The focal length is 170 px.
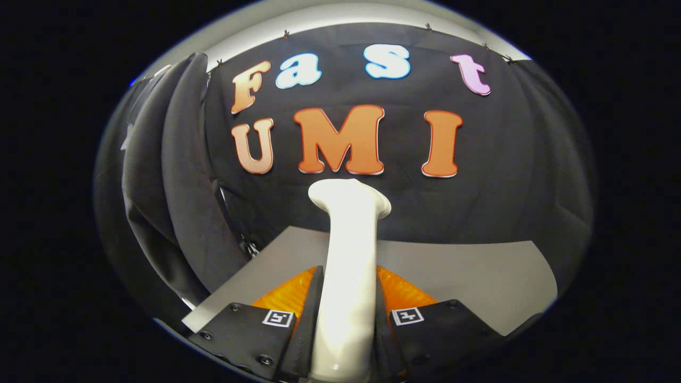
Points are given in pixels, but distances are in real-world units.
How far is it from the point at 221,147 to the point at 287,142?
57.7 centimetres

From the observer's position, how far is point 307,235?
31.8 cm

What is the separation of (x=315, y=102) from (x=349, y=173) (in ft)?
1.376

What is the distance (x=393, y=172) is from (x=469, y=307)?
678 mm

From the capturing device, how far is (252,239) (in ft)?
3.975

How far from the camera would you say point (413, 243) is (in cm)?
27.6

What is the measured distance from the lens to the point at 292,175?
0.865 metres

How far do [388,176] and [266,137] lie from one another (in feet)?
2.179

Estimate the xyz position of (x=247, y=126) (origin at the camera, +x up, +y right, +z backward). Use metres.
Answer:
(0.480, -0.569, -0.816)

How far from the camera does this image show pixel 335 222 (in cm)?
13.8

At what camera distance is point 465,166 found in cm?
64.9

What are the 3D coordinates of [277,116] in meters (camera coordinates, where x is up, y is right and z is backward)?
(0.475, -0.340, -0.748)

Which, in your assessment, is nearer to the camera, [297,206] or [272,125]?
[272,125]

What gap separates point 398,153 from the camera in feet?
2.312

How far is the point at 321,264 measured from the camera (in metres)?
0.243

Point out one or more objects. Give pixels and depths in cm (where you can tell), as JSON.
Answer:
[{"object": "dark garment", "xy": [175, 181]}, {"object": "metal clip", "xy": [249, 247], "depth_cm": 119.5}, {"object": "white garment steamer", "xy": [348, 250], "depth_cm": 11.3}, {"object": "black cloth wall", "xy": [505, 175]}, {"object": "grey table", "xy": [468, 276], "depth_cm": 17.9}]

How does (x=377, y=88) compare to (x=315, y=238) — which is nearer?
(x=315, y=238)

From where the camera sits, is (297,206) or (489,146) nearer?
(489,146)
